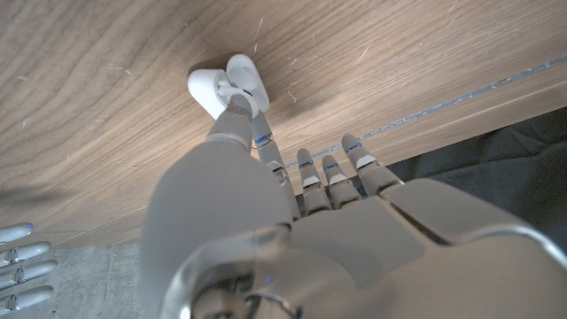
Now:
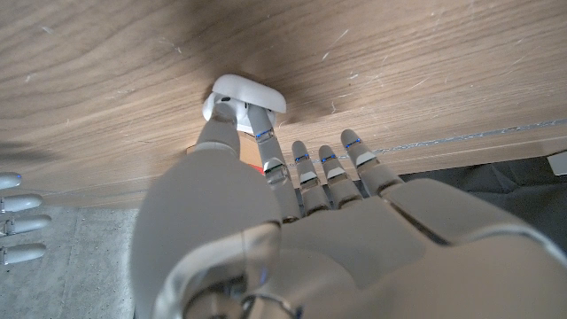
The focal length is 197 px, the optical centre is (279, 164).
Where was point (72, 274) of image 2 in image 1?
[109, 309]
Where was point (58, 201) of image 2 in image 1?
[90, 241]
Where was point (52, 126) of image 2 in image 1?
[58, 164]
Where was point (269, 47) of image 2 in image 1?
[202, 51]
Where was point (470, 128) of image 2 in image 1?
[453, 90]
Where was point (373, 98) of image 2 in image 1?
[326, 79]
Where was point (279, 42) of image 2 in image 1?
[207, 44]
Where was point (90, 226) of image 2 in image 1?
[122, 261]
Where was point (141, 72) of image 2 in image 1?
[107, 98]
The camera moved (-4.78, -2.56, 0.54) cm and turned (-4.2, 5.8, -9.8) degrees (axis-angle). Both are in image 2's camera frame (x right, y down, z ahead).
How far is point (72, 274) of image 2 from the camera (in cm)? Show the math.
Match in image 1: (109, 309)
Lens distortion: small, but non-square pixels can throw off triangulation
Estimated depth ≈ 59.7 cm
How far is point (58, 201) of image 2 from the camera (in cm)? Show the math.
Match in image 1: (90, 241)
Lens distortion: small, but non-square pixels can throw off triangulation
Estimated depth ≈ 50.8 cm
